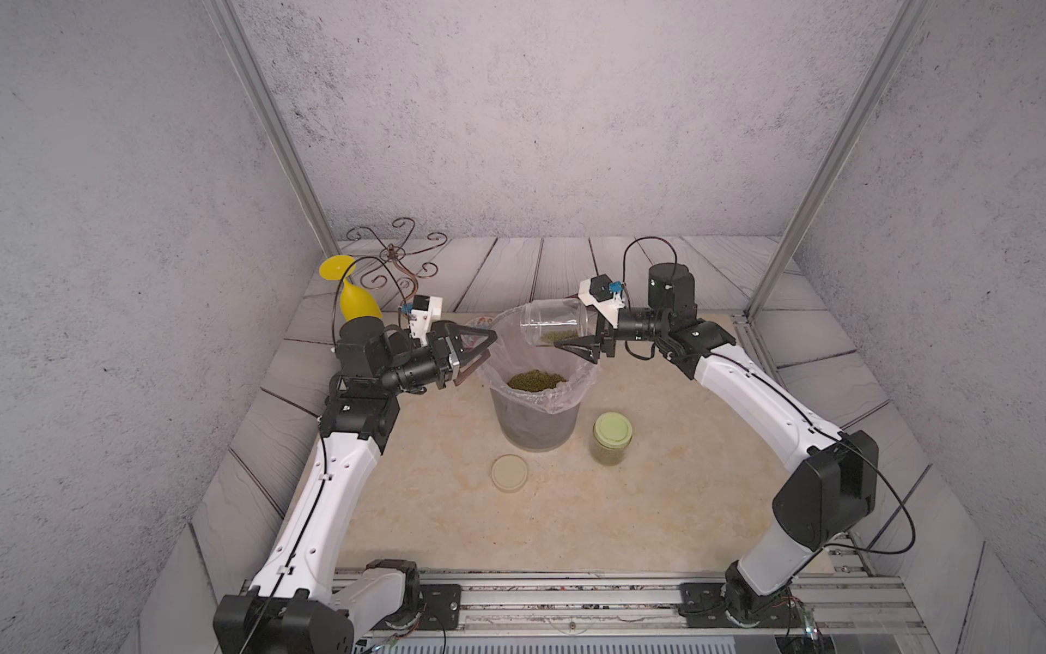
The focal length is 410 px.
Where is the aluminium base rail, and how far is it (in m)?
(834, 601), 0.759 m
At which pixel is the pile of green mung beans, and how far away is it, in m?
(535, 380), 0.998 m
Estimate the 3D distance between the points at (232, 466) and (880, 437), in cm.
123.2
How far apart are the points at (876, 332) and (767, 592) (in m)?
0.554
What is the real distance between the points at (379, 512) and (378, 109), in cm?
83.4
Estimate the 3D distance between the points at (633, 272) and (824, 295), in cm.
45.7
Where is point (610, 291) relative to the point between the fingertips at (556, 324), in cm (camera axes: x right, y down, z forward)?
7.6, -4.4, -10.4
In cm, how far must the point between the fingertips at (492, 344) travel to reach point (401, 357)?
14.3
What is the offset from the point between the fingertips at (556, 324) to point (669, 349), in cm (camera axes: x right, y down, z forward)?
16.1, 4.2, -11.7
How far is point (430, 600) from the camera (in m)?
0.751
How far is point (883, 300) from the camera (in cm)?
80.5
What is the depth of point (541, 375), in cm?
99.9
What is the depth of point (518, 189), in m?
0.983
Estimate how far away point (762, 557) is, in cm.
59.8
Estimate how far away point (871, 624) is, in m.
0.726
